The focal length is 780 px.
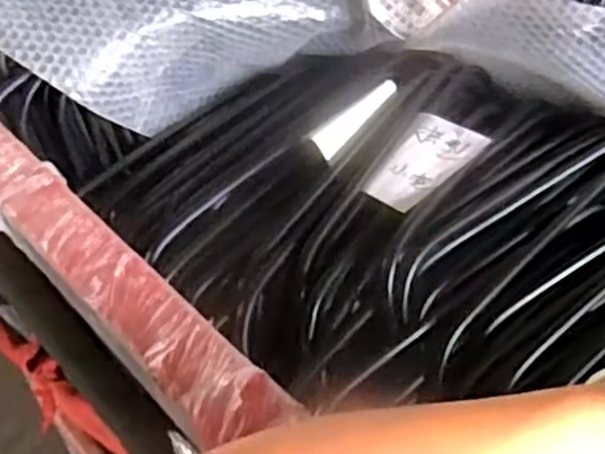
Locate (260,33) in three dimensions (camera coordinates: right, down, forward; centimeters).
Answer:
(-3.9, -18.0, 71.3)

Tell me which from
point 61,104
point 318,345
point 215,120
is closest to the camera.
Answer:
point 318,345

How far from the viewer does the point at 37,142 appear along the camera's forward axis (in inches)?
26.71

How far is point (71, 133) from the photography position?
67.9cm

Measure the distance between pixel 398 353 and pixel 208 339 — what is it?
0.17 m

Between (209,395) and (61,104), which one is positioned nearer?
(209,395)

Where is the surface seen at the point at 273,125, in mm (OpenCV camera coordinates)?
(-26, -92, 700)

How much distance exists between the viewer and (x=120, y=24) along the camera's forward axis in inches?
25.67

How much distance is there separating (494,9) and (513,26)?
22 mm

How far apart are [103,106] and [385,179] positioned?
25.7 cm

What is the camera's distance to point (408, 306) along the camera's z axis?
548 millimetres

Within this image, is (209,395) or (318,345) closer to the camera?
(209,395)

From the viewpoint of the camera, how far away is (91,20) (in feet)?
2.14

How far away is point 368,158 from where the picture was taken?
61.4 centimetres

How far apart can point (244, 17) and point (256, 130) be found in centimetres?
10.2

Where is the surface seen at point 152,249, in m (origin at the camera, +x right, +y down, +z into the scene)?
(-0.111, 0.017, 0.585)

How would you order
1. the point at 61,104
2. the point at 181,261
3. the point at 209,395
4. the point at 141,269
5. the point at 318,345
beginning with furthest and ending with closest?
the point at 61,104 → the point at 181,261 → the point at 318,345 → the point at 141,269 → the point at 209,395

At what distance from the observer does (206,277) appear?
22.15 inches

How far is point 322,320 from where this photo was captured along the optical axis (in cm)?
53.1

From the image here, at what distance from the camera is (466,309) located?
0.54 meters

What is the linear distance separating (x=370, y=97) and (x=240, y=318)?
0.785 ft

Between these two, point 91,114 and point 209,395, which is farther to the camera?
point 91,114

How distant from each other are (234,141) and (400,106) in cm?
15.2
